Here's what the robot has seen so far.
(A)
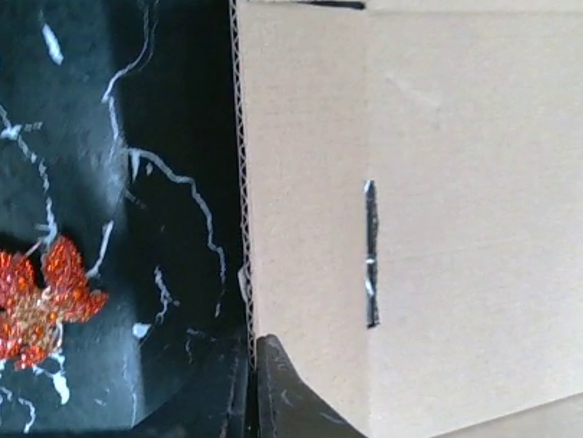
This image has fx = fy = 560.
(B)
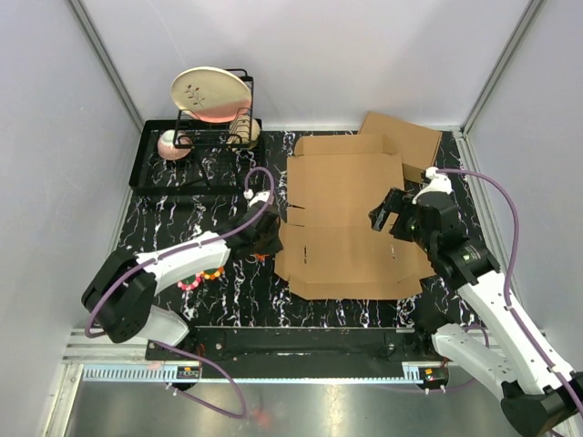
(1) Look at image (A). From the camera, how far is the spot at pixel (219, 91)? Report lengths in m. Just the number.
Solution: 0.190
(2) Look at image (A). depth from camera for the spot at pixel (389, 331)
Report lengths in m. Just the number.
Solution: 0.229
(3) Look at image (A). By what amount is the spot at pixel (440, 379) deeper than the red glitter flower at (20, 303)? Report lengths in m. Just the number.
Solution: 0.078
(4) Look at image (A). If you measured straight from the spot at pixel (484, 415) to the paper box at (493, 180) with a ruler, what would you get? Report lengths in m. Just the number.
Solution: 0.110
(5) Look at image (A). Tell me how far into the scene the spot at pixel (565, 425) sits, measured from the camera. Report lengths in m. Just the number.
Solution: 0.281
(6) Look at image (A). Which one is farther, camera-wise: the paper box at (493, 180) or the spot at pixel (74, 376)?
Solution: paper box at (493, 180)
